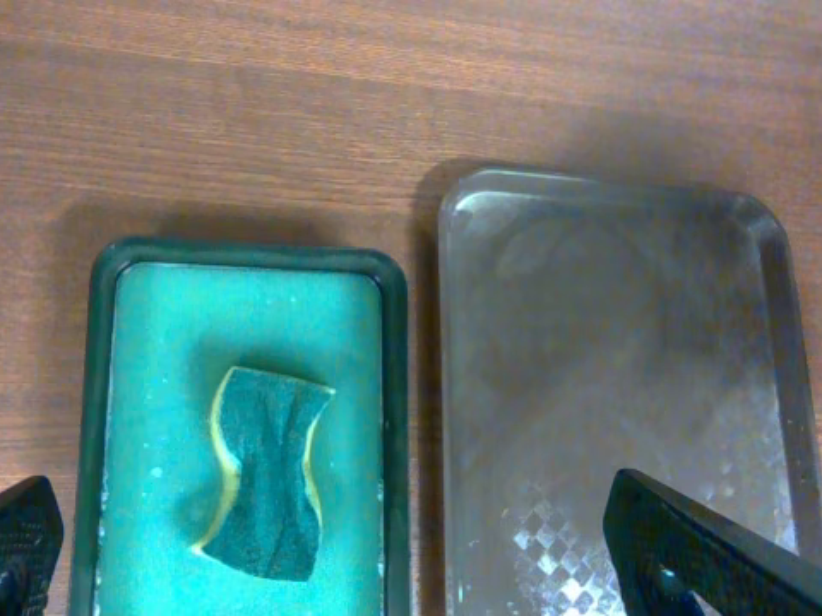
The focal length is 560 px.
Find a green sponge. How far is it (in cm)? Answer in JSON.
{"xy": [261, 538], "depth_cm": 31.8}
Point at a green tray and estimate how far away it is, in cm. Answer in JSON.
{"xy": [132, 250], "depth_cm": 34.0}
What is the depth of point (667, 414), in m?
0.42
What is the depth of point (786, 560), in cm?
6.4
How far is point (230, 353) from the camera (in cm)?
36.0
